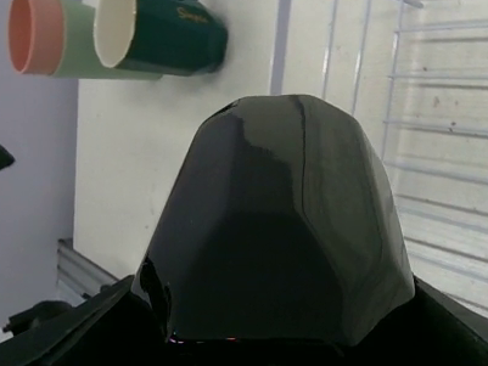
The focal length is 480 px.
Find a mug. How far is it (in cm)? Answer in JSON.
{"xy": [151, 28], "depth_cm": 42.2}
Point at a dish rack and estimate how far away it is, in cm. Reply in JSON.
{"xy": [481, 32], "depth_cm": 30.5}
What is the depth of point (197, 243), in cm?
10.6
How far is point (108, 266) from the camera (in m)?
0.725
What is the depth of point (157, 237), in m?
0.118
